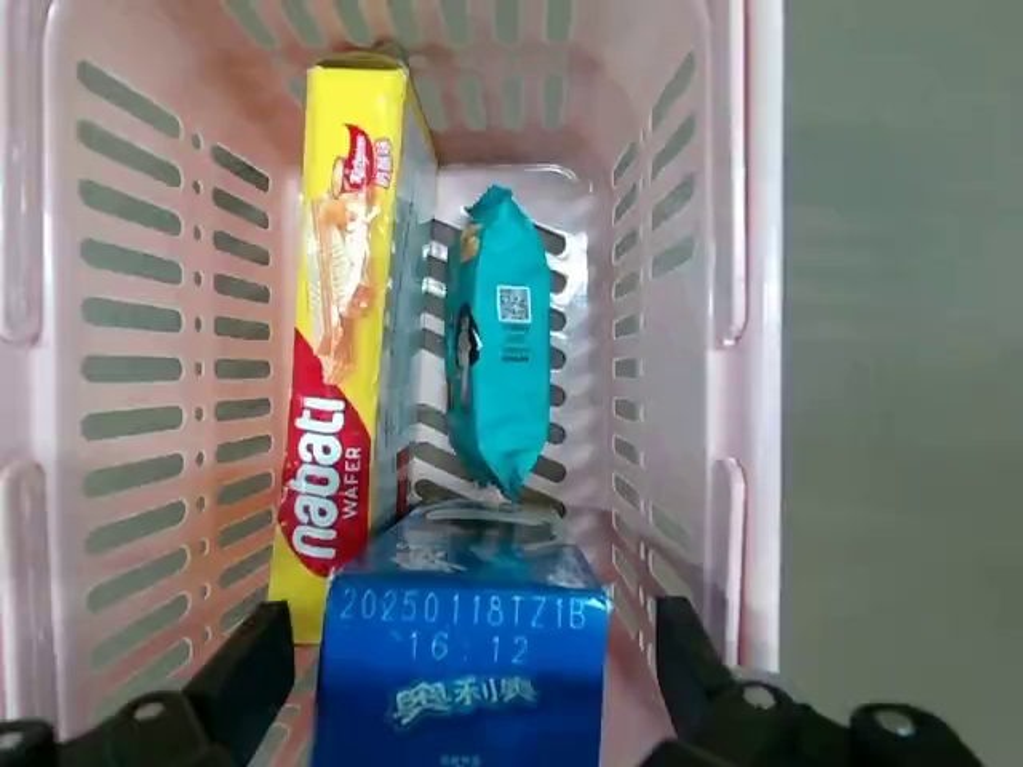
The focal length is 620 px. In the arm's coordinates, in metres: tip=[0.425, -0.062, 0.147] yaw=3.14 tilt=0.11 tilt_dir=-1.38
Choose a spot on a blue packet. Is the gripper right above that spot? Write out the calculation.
Blue packet: at (464, 647)
Where the gripper would land: (480, 602)
Error right in the image ≈ -0.001 m
Error up in the image ≈ 0.001 m
Image right, in the arm's axes = (cos(yaw), sin(yaw)) = (cos(3.14), sin(3.14)) = (-1.000, 0.002)
Image up, in the arm's axes = (-sin(yaw), cos(yaw)) = (-0.002, -1.000)
Move = error right × image right + error up × image up = -0.001 × (-1.000, 0.002) + 0.001 × (-0.002, -1.000) = (0.001, -0.001) m
Goal = tip + move = (0.425, -0.062) + (0.001, -0.001) = (0.426, -0.063) m
Length of the move = √(0.001² + (-0.001)²) = 0.001 m
Lined up (within 0.02 m)? 0.001 < 0.02, so yes
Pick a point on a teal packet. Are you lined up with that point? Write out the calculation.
Teal packet: at (499, 272)
Where the gripper would land: (480, 602)
Error right in the image ≈ 0.001 m
Error up in the image ≈ 0.099 m
Image right, in the arm's axes = (cos(yaw), sin(yaw)) = (cos(3.14), sin(3.14)) = (-1.000, 0.002)
Image up, in the arm's axes = (-sin(yaw), cos(yaw)) = (-0.002, -1.000)
Move = error right × image right + error up × image up = 0.001 × (-1.000, 0.002) + 0.099 × (-0.002, -1.000) = (-0.001, -0.099) m
Goal = tip + move = (0.425, -0.062) + (-0.001, -0.099) = (0.424, -0.161) m
Length of the move = √((-0.001)² + (-0.099)²) = 0.099 m
Lined up (within 0.02 m)? 0.099 ≥ 0.02, so no
